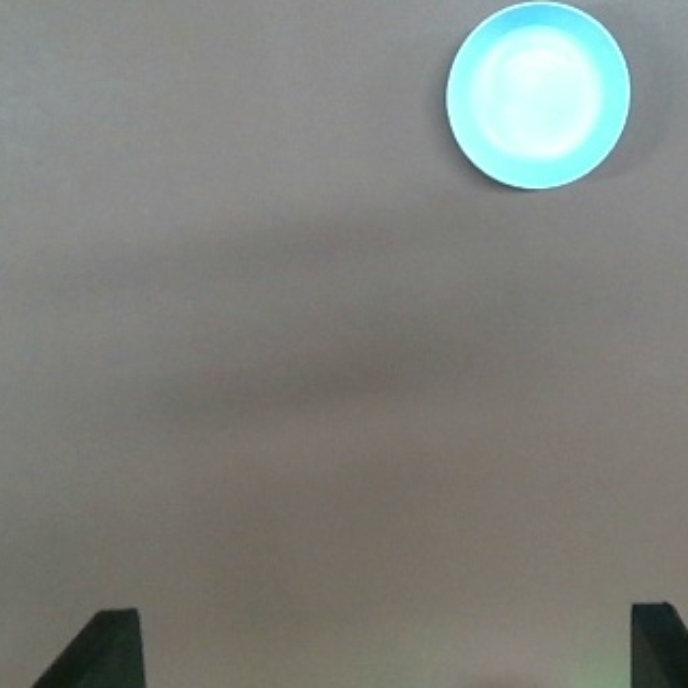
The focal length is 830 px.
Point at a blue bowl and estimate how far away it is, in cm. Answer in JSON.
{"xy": [539, 93], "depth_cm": 57.5}
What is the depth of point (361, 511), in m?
0.69
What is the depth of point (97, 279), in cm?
64.9
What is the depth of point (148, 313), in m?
0.65
